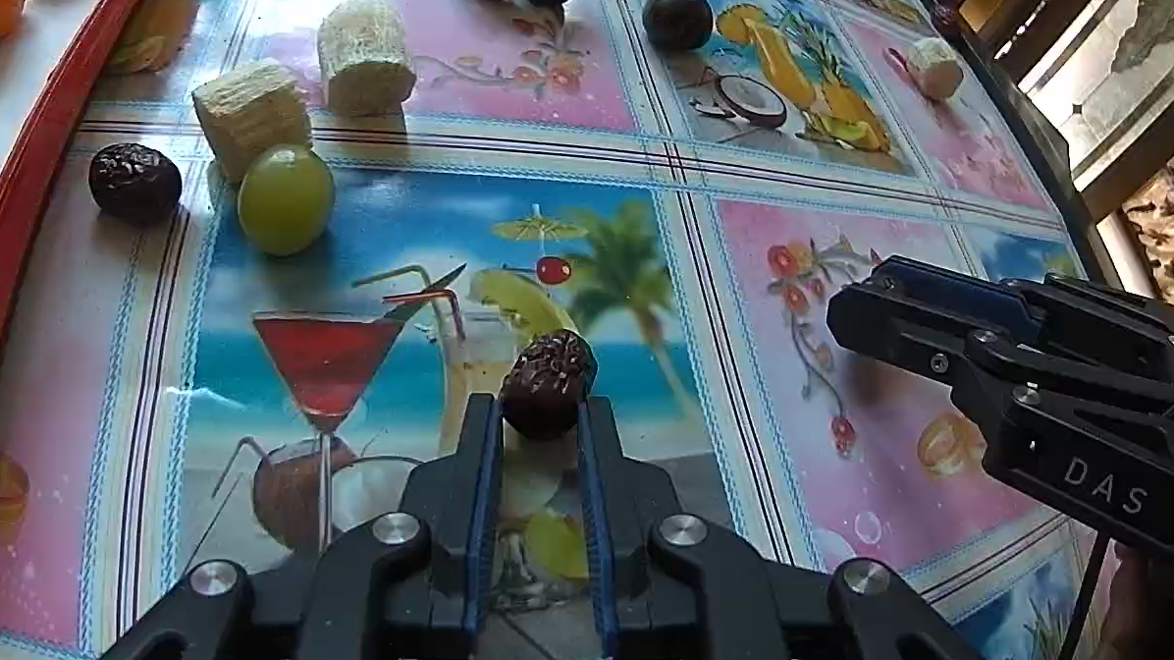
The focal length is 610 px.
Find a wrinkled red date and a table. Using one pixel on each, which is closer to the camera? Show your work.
Wrinkled red date: pixel (549, 384), depth ≈ 12.0 cm
Table: pixel (792, 202), depth ≈ 19.8 cm
Depths: 12.0 < 19.8
Answer: wrinkled red date
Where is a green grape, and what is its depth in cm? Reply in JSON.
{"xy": [287, 200], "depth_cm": 12.7}
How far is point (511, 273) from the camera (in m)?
0.153
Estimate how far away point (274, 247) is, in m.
0.129
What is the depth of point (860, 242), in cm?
19.8
